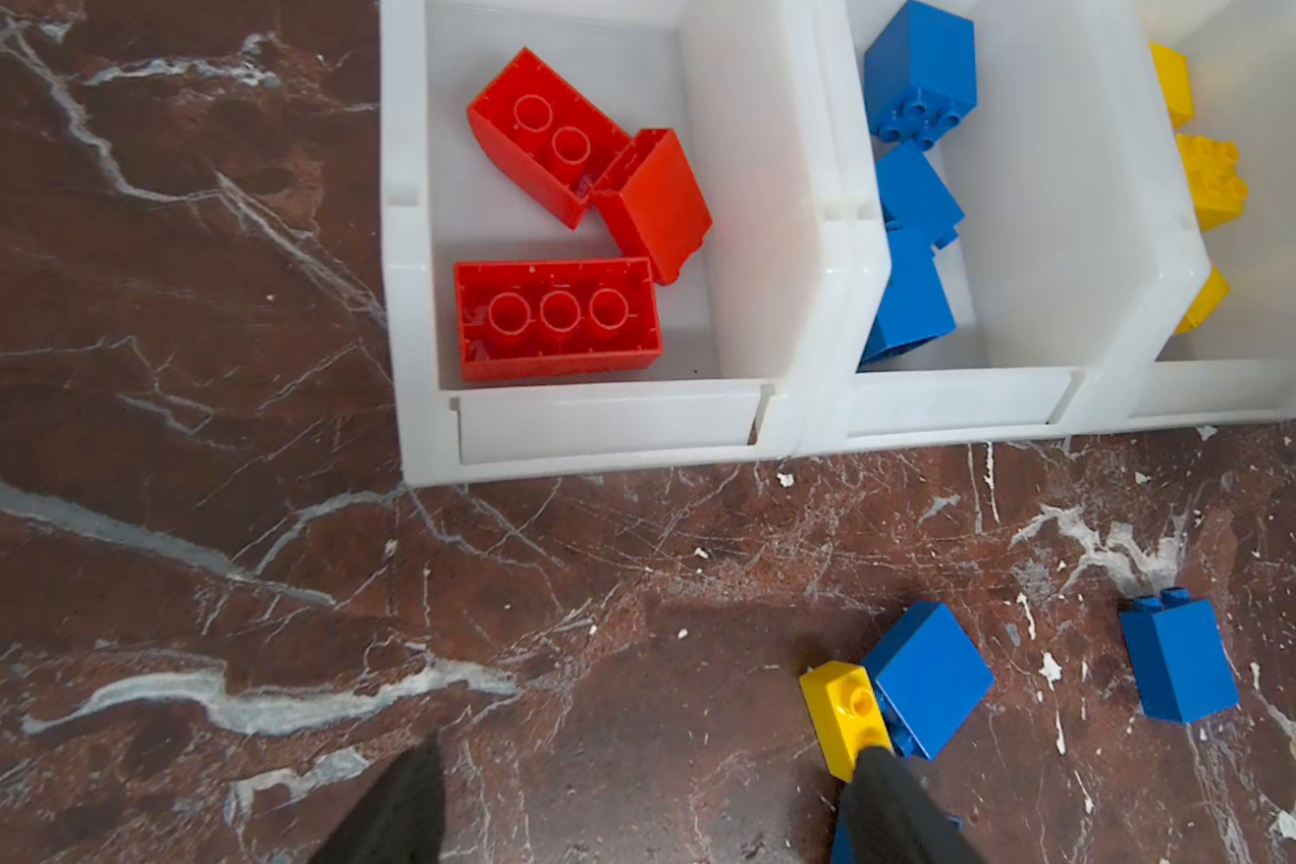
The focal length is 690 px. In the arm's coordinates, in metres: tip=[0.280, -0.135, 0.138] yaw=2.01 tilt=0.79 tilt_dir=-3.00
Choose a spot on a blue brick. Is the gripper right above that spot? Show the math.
Blue brick: at (930, 676)
Spot straight below the gripper: (524, 685)
Error right in the image ~ 0.136 m
Error up in the image ~ 0.001 m
Image right, in the arm's axes = (cos(yaw), sin(yaw)) = (cos(2.01), sin(2.01)) = (-0.425, 0.905)
Image up, in the arm's axes = (-sin(yaw), cos(yaw)) = (-0.905, -0.425)
Move = error right * image right + error up * image up = 0.136 * (-0.425, 0.905) + 0.001 * (-0.905, -0.425) = (-0.059, 0.123) m
New position = tip + move = (0.280, -0.135) + (-0.059, 0.123) = (0.221, -0.012) m
Length of the move = sqrt((-0.059)**2 + 0.123**2) = 0.136 m
Lined up (within 0.02 m)? 0.136 >= 0.02, so no
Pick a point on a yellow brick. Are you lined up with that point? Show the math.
Yellow brick: at (835, 689)
Spot straight below the gripper: (524, 685)
Error right in the image ~ 0.098 m
Error up in the image ~ -0.002 m
Image right, in the arm's axes = (cos(yaw), sin(yaw)) = (cos(2.01), sin(2.01)) = (-0.425, 0.905)
Image up, in the arm's axes = (-sin(yaw), cos(yaw)) = (-0.905, -0.425)
Move = error right * image right + error up * image up = 0.098 * (-0.425, 0.905) + (-0.002) * (-0.905, -0.425) = (-0.040, 0.090) m
New position = tip + move = (0.280, -0.135) + (-0.040, 0.090) = (0.240, -0.045) m
Length of the move = sqrt((-0.040)**2 + 0.090**2) = 0.098 m
Lined up (within 0.02 m)? 0.098 >= 0.02, so no
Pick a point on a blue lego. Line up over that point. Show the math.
Blue lego: at (1182, 667)
Spot straight below the gripper: (524, 685)
Error right in the image ~ 0.250 m
Error up in the image ~ 0.001 m
Image right, in the arm's axes = (cos(yaw), sin(yaw)) = (cos(2.01), sin(2.01)) = (-0.425, 0.905)
Image up, in the arm's axes = (-sin(yaw), cos(yaw)) = (-0.905, -0.425)
Move = error right * image right + error up * image up = 0.250 * (-0.425, 0.905) + 0.001 * (-0.905, -0.425) = (-0.107, 0.226) m
New position = tip + move = (0.280, -0.135) + (-0.107, 0.226) = (0.173, 0.091) m
Length of the move = sqrt((-0.107)**2 + 0.226**2) = 0.250 m
Lined up before the move (within 0.02 m)? 0.250 >= 0.02, so no
